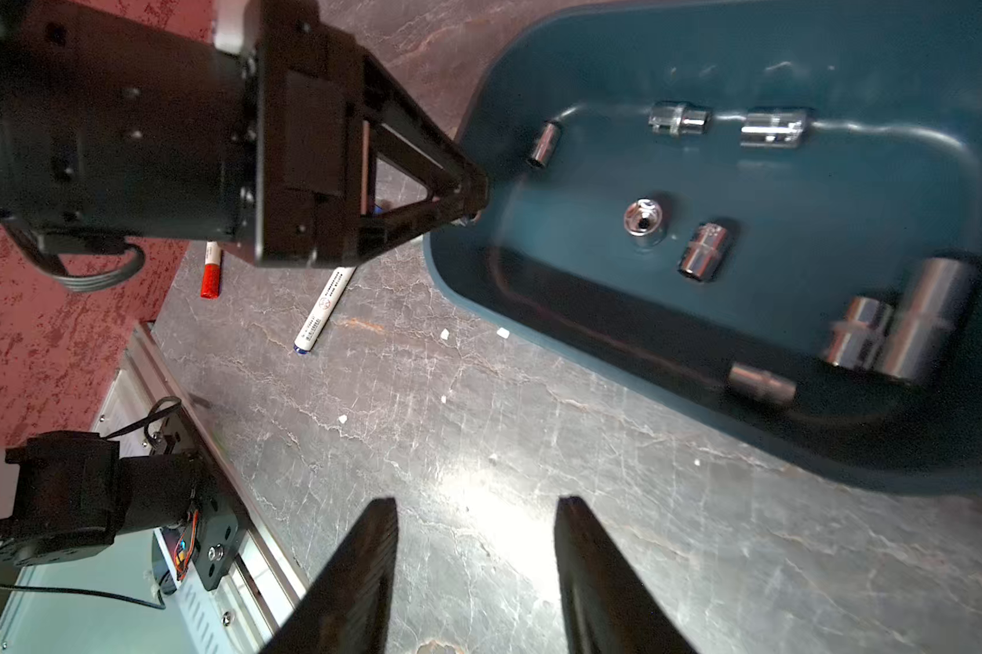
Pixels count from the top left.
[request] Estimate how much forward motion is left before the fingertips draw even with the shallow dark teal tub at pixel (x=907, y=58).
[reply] 11.9cm
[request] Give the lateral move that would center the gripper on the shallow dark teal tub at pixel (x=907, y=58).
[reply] Right by 17.4cm
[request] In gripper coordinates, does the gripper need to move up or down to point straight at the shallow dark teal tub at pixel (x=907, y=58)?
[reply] Up
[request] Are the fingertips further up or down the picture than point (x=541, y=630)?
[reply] Up
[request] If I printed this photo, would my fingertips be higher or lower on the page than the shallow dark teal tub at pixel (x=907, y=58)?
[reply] Lower
